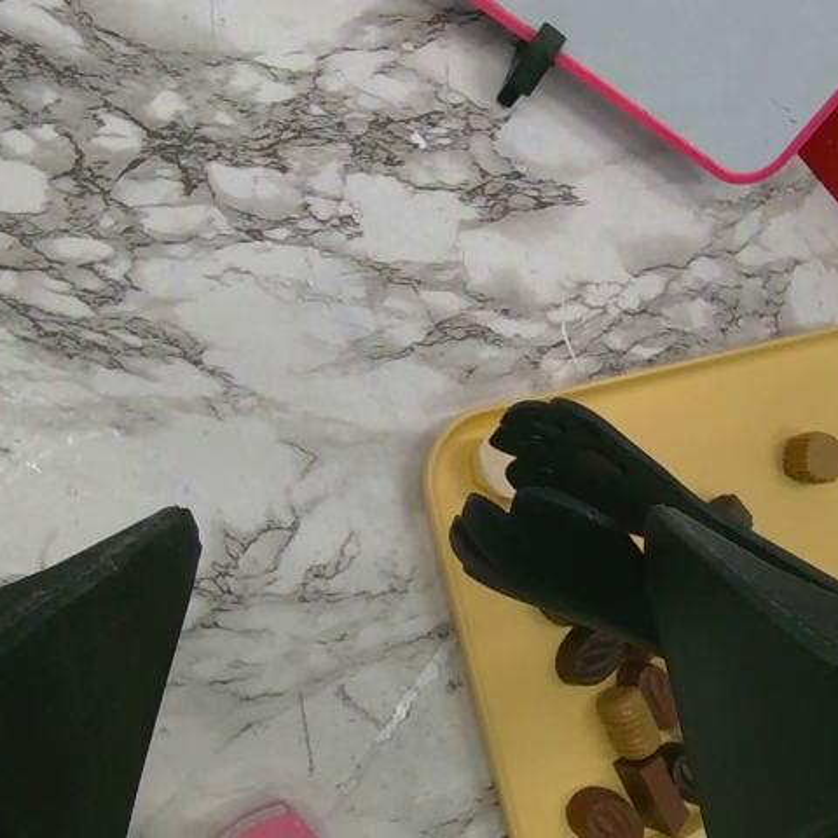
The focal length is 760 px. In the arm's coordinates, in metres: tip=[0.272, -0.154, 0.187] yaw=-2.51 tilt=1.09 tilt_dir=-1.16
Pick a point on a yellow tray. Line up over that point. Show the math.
Yellow tray: at (711, 411)
Where the gripper would land: (265, 543)
Error right in the picture ≈ 0.229 m
Error up in the picture ≈ 0.072 m
Picture right, in the arm's axes = (cos(yaw), sin(yaw)) = (cos(-2.51), sin(-2.51)) = (-0.807, -0.590)
Picture up, in the arm's axes = (-sin(yaw), cos(yaw)) = (0.590, -0.807)
Move = error right · picture right + error up · picture up = 0.229 · (-0.807, -0.590) + 0.072 · (0.590, -0.807) = (-0.142, -0.193) m
New position = tip + move = (0.272, -0.154) + (-0.142, -0.193) = (0.130, -0.347) m
Length of the move = √((-0.142)² + (-0.193)²) = 0.240 m
Lined up before moving (within 0.02 m)? 0.240 ≥ 0.02, so no
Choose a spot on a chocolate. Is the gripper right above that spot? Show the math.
Chocolate: at (592, 653)
Where the gripper would land: (265, 543)
Error right in the picture ≈ 0.145 m
Error up in the picture ≈ -0.048 m
Picture right, in the arm's axes = (cos(yaw), sin(yaw)) = (cos(-2.51), sin(-2.51)) = (-0.807, -0.590)
Picture up, in the arm's axes = (-sin(yaw), cos(yaw)) = (0.590, -0.807)
Move = error right · picture right + error up · picture up = 0.145 · (-0.807, -0.590) + (-0.048) · (0.590, -0.807) = (-0.145, -0.047) m
New position = tip + move = (0.272, -0.154) + (-0.145, -0.047) = (0.127, -0.201) m
Length of the move = √((-0.145)² + (-0.047)²) = 0.152 m
Lined up (within 0.02 m)? 0.152 ≥ 0.02, so no
